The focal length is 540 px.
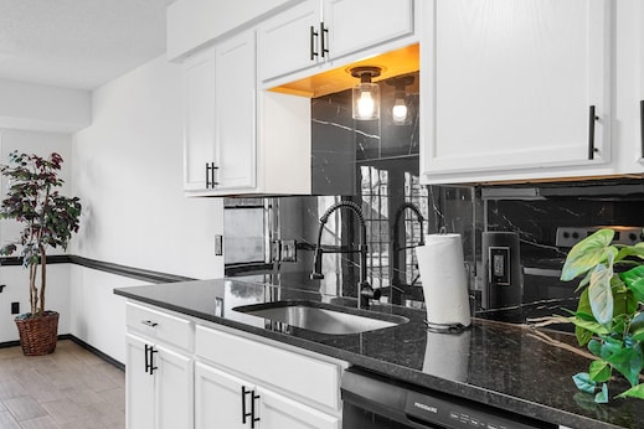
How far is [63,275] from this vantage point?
226 inches

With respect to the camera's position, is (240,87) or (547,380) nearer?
(547,380)

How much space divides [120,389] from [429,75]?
11.5 ft

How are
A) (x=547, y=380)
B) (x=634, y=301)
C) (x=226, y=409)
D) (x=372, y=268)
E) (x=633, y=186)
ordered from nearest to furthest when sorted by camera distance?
(x=634, y=301)
(x=547, y=380)
(x=633, y=186)
(x=226, y=409)
(x=372, y=268)

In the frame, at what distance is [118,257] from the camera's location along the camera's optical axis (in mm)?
4804

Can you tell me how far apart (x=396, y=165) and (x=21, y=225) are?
464 centimetres

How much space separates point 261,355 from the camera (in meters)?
1.83

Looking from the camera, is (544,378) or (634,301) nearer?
(634,301)

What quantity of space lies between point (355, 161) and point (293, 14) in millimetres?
676

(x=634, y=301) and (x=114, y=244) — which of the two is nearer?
(x=634, y=301)

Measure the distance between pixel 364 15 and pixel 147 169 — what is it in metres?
2.85

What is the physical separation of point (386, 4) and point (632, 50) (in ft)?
2.76

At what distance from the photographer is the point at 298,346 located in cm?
167

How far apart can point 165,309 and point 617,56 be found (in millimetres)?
1964

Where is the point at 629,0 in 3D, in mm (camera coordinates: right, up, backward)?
(707, 491, -1250)

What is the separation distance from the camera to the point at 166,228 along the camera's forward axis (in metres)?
4.08

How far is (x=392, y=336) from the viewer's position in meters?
1.67

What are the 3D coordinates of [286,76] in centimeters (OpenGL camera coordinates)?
(-15, 58, -231)

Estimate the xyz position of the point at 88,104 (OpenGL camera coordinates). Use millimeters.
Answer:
(-2263, 1063, -5367)

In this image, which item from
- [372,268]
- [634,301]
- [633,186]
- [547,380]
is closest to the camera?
[634,301]

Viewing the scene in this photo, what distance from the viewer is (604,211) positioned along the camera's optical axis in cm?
159

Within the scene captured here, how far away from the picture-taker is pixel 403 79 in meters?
2.23

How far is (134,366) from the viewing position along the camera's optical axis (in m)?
2.71
